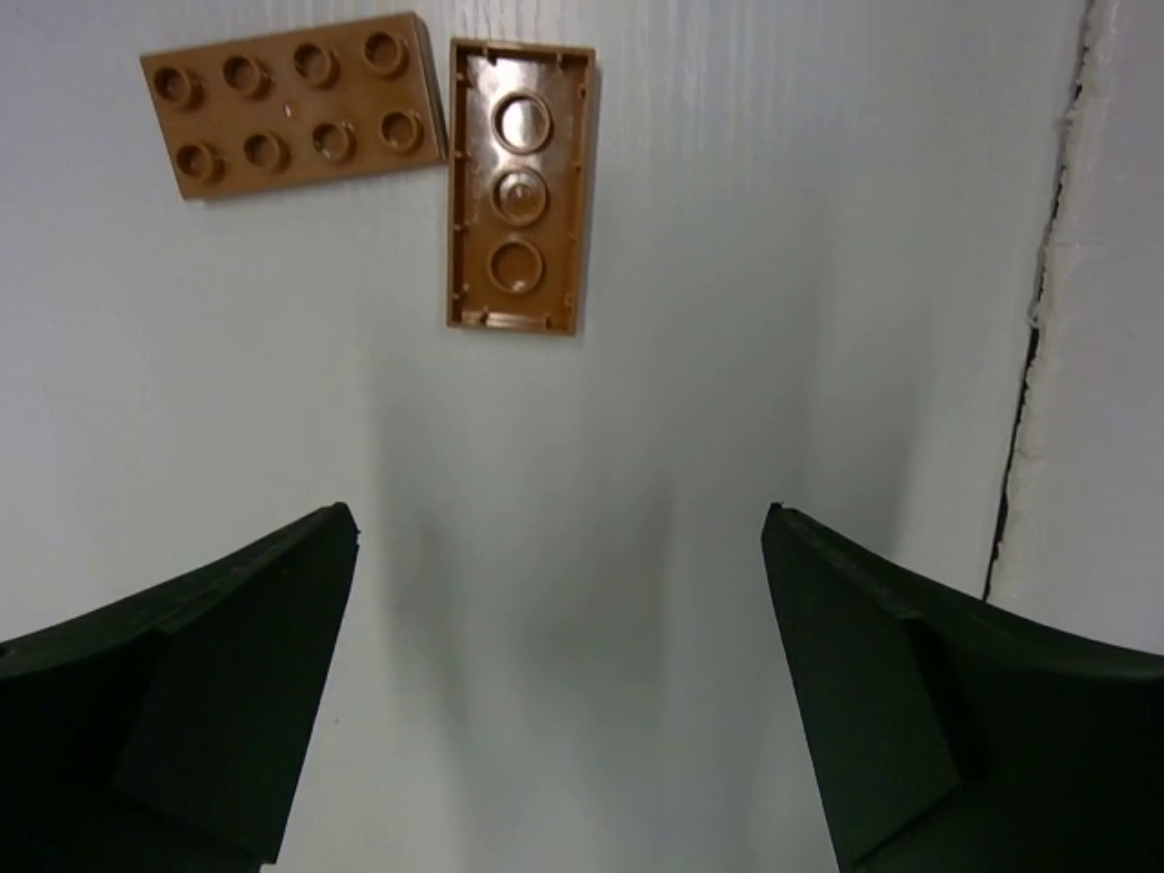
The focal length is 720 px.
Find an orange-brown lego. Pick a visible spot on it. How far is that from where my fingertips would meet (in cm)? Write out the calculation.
Where the fingertips would meet: at (556, 526), depth ≈ 14.9 cm
Orange-brown lego: at (317, 104), depth ≈ 16.0 cm
Forward = object depth - fingertip depth = 16.0 - 14.9 = 1.1 cm
Right of the fingertips ≈ -5.5 cm
Down from the fingertips ≈ -9.4 cm
Distance = √(forward² + right² + down²) = √(1.1² + (-5.5)² + (-9.4)²) = 10.9 cm
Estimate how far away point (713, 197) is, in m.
0.174
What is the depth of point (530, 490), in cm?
19.9
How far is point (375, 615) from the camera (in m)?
0.214
